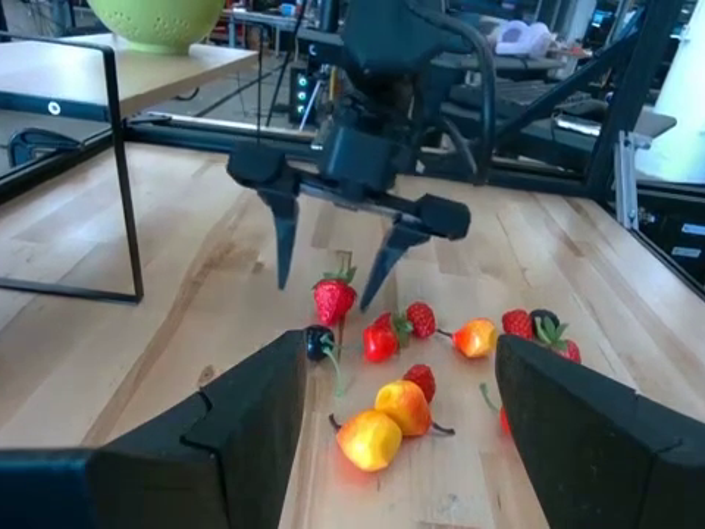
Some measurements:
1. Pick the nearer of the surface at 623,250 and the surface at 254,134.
The surface at 623,250.
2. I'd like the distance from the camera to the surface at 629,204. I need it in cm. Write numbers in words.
Sixty-nine centimetres.
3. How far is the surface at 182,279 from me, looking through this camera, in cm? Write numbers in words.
Forty centimetres.
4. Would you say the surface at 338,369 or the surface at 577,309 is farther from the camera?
The surface at 577,309.
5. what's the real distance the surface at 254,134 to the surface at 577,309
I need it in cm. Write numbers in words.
Fifty-three centimetres.
